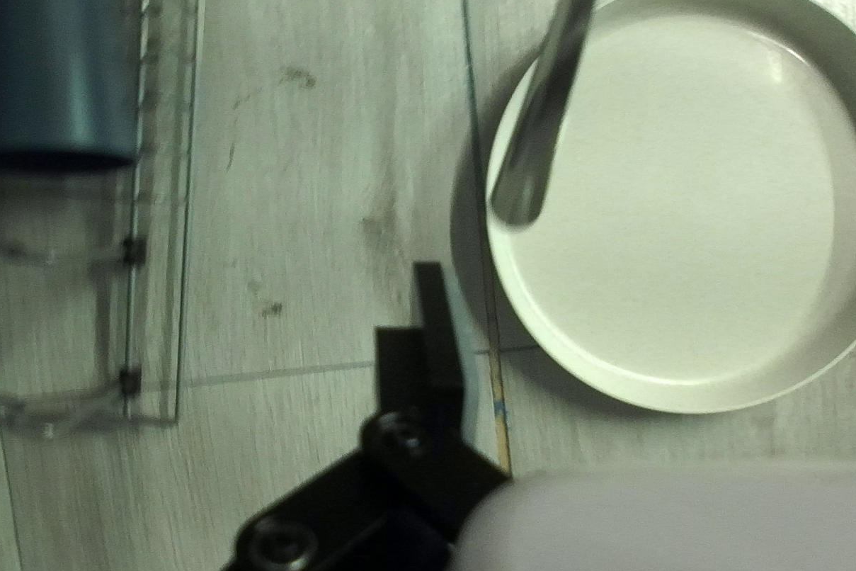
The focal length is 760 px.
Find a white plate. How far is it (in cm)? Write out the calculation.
Position in the image: (702, 268)
Edge pixels: (613, 396), (822, 8)
Span in the image = sqrt((822 - 613)**2 + (396 - 8)**2) = 441 px
True span ~ 26.1 cm
Distance from the camera = focal length * true span / span in the image = 760 * 26.1 / 441 = 45.0 cm
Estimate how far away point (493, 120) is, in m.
0.464
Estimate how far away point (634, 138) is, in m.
0.466
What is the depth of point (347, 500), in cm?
10.3
